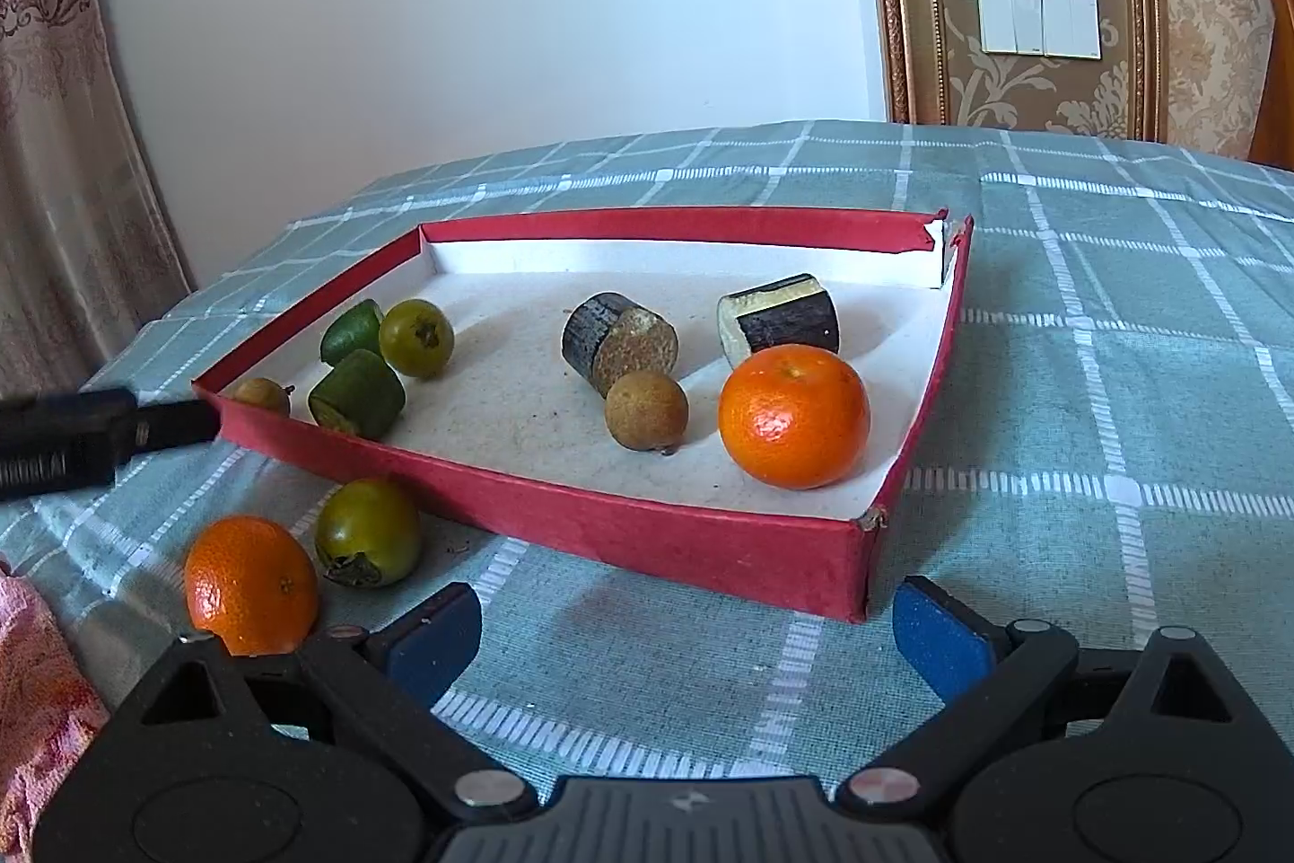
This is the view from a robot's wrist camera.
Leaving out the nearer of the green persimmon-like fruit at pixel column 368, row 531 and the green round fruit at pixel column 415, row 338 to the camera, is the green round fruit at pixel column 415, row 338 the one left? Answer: yes
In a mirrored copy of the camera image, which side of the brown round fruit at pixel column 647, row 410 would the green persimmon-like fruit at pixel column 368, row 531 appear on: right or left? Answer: right
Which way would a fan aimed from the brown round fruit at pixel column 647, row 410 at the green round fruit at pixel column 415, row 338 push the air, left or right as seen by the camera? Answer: left
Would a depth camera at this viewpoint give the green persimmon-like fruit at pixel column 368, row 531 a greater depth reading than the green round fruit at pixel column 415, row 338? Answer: no
